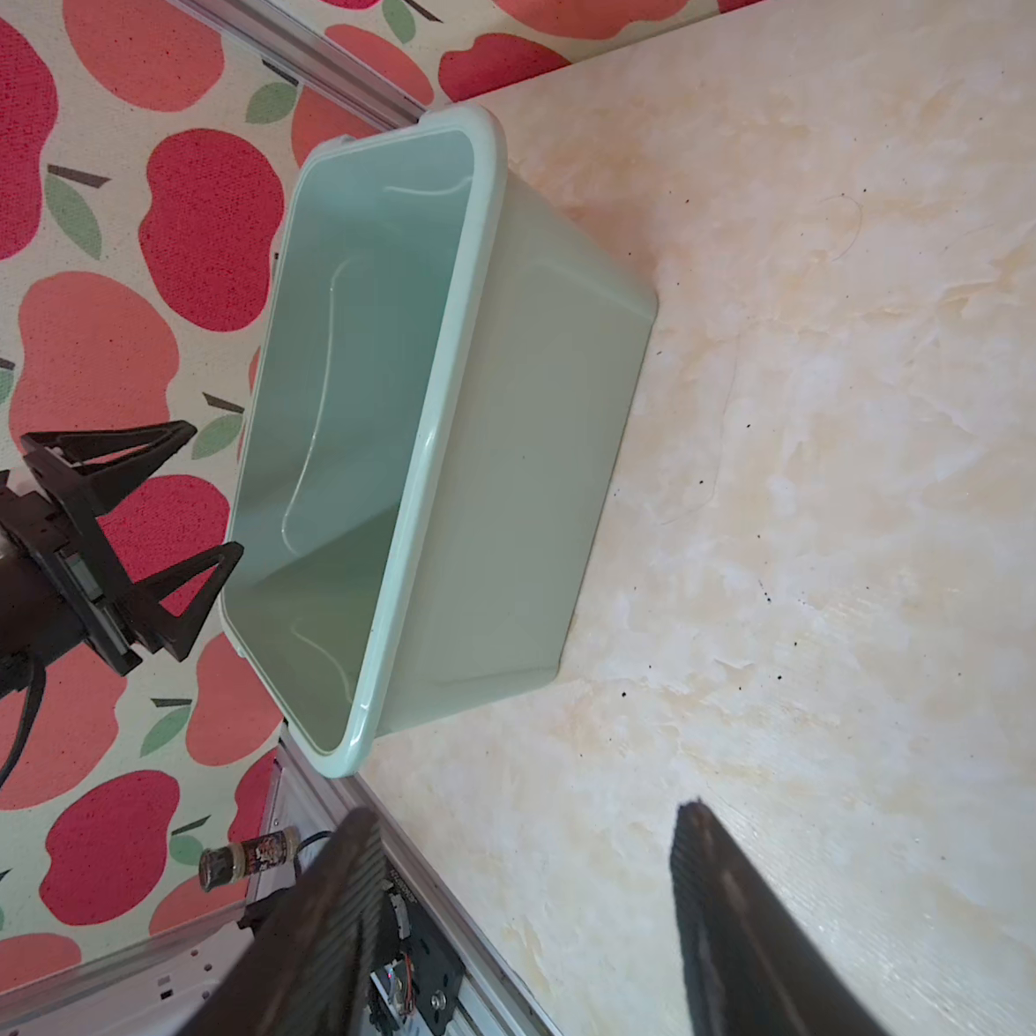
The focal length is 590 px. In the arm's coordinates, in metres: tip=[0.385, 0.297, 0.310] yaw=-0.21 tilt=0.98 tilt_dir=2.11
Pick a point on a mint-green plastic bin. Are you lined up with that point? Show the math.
Mint-green plastic bin: pixel (520, 454)
Going straight down, the gripper lands at: (932, 684)
Gap right in the image ≈ -0.179 m
Gap up in the image ≈ 0.125 m
Image right, in the arm's axes = (cos(yaw), sin(yaw)) = (cos(-0.21), sin(-0.21)) = (0.978, -0.208)
Image up, in the arm's axes = (-sin(yaw), cos(yaw)) = (0.208, 0.978)
Move = gap right · image right + gap up · image up = -0.179 · (0.978, -0.208) + 0.125 · (0.208, 0.978) = (-0.149, 0.159) m
Goal = tip + move = (0.385, 0.297) + (-0.149, 0.159) = (0.236, 0.456) m
Length of the move = √((-0.149)² + 0.159²) = 0.218 m
Lined up (within 0.02 m)? 0.218 ≥ 0.02, so no
